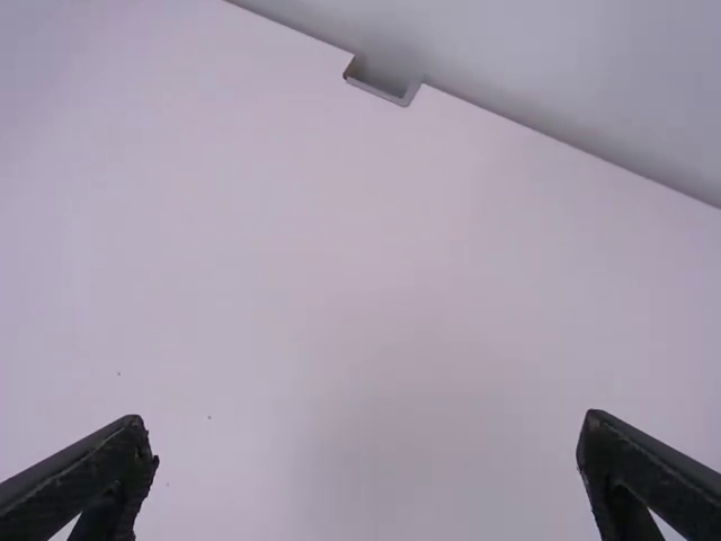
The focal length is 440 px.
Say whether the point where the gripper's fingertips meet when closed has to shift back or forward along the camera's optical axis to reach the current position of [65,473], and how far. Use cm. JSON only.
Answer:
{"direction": "back", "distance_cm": 2.5}

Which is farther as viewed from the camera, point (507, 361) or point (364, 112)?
point (364, 112)

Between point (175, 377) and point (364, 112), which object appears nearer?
point (175, 377)

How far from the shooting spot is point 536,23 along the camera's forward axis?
0.320 metres

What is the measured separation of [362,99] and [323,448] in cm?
28.0

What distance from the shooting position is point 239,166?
0.353 meters

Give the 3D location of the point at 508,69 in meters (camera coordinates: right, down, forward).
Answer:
(0.121, -0.171, 0.363)

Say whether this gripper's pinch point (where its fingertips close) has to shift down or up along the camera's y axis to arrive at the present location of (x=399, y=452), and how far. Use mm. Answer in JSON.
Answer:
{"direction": "down", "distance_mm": 81}

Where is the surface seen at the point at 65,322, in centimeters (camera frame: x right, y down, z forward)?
(-20.9, 3.3, 30.9)

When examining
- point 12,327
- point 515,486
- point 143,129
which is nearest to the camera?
point 515,486

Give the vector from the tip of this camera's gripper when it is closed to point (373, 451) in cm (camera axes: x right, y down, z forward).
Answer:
(0.7, 8.1, 19.5)

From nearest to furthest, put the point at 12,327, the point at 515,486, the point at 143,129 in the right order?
the point at 515,486
the point at 12,327
the point at 143,129

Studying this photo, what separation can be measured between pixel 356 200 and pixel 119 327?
19.5 centimetres

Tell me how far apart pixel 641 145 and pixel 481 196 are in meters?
0.147

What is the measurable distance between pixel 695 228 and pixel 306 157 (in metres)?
0.318

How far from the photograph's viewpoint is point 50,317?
1.015 ft

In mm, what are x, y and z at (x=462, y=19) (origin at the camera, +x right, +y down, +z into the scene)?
(79, -201, 344)

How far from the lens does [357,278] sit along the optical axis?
327 millimetres

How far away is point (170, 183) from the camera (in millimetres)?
346

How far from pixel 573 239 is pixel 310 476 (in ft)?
0.855

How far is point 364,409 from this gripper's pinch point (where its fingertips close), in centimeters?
21.0

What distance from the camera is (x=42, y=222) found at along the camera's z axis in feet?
1.088

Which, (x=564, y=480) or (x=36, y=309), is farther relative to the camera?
(x=36, y=309)

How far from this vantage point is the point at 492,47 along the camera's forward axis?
353mm

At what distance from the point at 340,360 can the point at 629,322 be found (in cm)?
21.4

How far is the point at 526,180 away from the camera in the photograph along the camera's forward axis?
1.176ft

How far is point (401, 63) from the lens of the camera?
40.2 centimetres
